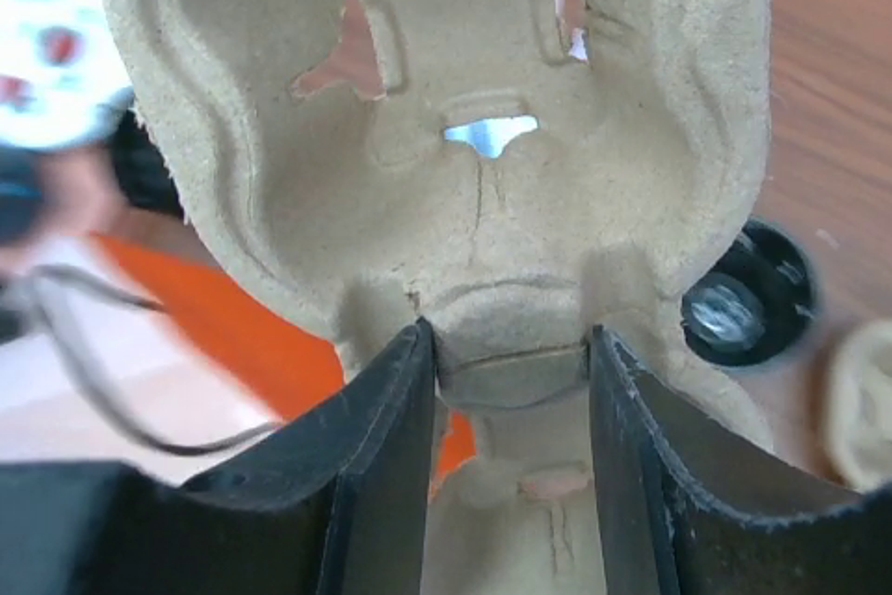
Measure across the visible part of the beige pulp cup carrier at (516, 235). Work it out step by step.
Real size ≈ 9.6 cm
Endpoints: (201, 235), (734, 235)
Size in pixels = 734 - 201 = 533 px
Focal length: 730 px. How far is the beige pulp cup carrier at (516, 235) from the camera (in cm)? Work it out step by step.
Depth = focal length × real size / size in pixels = 730 × 9.6 / 533 = 13.1 cm
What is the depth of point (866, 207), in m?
0.524
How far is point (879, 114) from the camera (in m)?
0.536
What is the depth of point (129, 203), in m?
0.594
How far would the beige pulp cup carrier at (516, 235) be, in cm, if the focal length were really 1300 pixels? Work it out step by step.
Depth = focal length × real size / size in pixels = 1300 × 9.6 / 533 = 23.4 cm
